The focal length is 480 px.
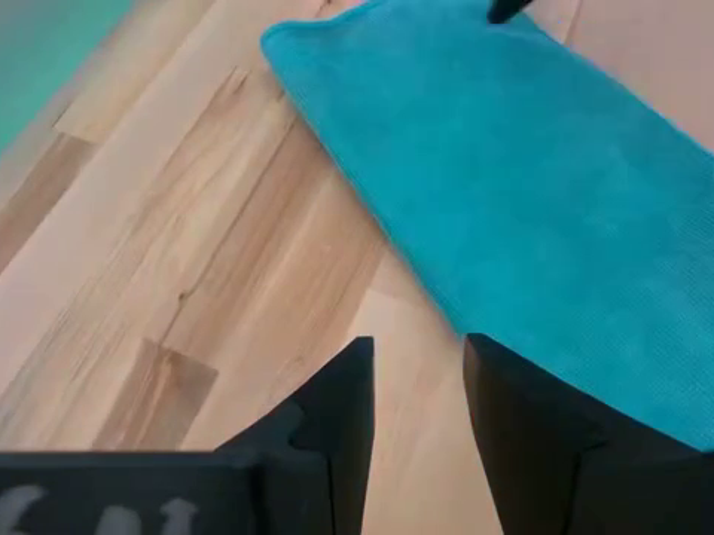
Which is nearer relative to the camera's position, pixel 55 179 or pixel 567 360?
pixel 567 360

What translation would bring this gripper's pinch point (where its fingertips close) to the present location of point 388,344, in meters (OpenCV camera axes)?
(0.000, 0.012, 0.096)

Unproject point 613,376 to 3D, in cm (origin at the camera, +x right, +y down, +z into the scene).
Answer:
(10.2, 4.3, 18.6)

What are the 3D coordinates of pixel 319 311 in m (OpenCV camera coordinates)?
(-0.017, 0.020, 0.215)

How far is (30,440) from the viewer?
0.20 metres

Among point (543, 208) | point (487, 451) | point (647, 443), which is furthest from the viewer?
point (543, 208)

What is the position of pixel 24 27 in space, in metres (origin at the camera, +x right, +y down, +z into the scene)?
(-0.222, -0.161, 0.327)

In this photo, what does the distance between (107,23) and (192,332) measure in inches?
9.12

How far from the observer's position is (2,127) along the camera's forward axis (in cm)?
28.6

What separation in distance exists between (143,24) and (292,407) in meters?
0.33

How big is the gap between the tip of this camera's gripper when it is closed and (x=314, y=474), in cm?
6.2

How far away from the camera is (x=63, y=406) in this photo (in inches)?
8.27

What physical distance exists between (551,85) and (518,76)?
0.02 meters

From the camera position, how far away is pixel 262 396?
202 mm

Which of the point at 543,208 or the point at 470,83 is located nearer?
the point at 543,208

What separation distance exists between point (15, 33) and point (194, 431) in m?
0.30

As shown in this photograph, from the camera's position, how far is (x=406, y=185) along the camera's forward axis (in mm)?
231

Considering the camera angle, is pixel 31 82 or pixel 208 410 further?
pixel 31 82

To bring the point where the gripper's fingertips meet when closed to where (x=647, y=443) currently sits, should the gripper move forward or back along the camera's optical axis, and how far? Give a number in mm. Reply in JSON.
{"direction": "back", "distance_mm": 51}

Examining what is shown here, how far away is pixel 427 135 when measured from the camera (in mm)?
242

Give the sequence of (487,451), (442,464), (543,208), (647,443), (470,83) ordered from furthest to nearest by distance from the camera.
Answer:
(470,83)
(543,208)
(442,464)
(487,451)
(647,443)

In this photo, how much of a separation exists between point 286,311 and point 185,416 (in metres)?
0.06

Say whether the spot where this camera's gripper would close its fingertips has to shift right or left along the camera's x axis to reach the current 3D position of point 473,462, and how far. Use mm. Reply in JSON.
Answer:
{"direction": "right", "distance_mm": 31}

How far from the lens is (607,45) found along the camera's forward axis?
0.862 feet

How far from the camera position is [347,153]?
0.24 metres

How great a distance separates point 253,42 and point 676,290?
0.872 feet

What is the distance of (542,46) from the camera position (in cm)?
25.8
